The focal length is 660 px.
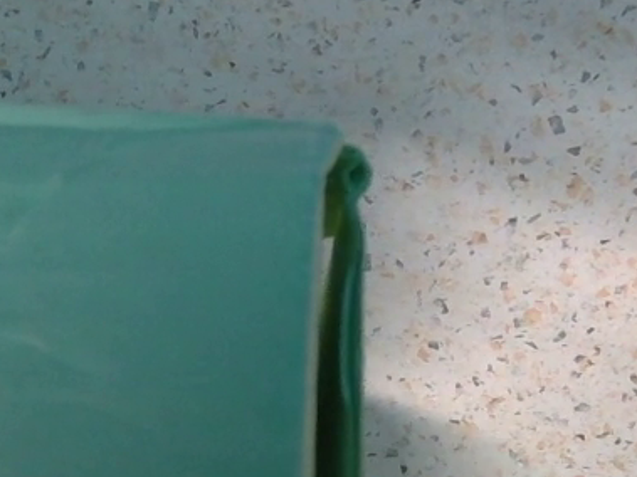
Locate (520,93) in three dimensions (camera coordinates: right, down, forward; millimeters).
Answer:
(48, -35, 161)

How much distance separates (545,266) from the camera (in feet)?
0.546

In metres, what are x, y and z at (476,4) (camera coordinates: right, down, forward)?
(0.037, -0.055, 0.158)

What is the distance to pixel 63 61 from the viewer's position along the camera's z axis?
160 mm

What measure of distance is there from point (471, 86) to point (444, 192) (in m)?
0.026

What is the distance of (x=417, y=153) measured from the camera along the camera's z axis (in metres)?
0.163

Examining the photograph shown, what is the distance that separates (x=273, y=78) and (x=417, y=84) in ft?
0.114

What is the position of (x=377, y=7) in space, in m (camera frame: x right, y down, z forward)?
(0.014, -0.054, 0.158)

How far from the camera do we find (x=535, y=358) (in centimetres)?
17.0

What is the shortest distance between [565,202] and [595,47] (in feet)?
0.121

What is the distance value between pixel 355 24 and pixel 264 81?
0.025 meters

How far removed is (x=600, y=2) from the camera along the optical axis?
0.157 metres

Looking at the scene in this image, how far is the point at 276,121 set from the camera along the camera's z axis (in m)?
0.158

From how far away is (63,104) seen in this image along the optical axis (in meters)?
0.161

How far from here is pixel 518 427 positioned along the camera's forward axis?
0.173 meters

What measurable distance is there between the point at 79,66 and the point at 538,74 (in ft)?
0.364

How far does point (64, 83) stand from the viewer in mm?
161

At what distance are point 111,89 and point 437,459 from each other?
0.127m
